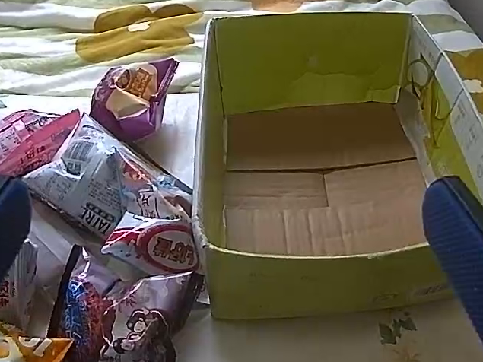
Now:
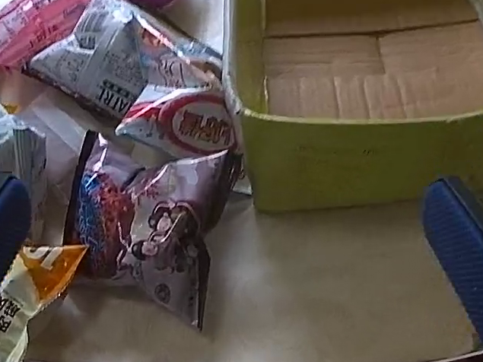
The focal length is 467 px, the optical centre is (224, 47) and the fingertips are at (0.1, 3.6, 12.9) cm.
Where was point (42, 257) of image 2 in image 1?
[35, 346]
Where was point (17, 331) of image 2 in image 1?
out of view
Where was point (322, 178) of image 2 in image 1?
[269, 295]
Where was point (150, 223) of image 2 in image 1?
[128, 325]
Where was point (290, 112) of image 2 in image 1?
[244, 243]
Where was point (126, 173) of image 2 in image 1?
[106, 282]
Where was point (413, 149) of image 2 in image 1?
[341, 278]
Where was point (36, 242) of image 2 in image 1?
[27, 333]
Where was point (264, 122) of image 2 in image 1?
[223, 254]
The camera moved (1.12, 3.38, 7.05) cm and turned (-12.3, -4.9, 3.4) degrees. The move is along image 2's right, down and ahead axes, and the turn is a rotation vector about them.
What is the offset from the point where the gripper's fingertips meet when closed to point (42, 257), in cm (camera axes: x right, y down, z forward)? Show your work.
Same point in image 1: (35, 346)
Lens distortion: too large to triangulate
Depth: about 26.2 cm
Right of the camera: about -11.6 cm
Down from the camera: about 13.5 cm
From the fingertips = (right, down, depth) - fingertips = (-11.6, 13.5, 26.2) - (0.1, 3.6, 12.9) = (-11.7, 9.9, 13.3) cm
Between the fingers? no
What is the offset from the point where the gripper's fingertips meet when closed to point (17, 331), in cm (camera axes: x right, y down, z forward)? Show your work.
Same point in image 1: out of view, so can't triangulate
Depth: about 22.6 cm
Right of the camera: about -12.6 cm
Down from the camera: about 17.4 cm
From the fingertips = (right, down, depth) - fingertips = (-12.6, 17.4, 22.6) - (0.1, 3.6, 12.9) = (-12.7, 13.8, 9.7) cm
Between the fingers? no
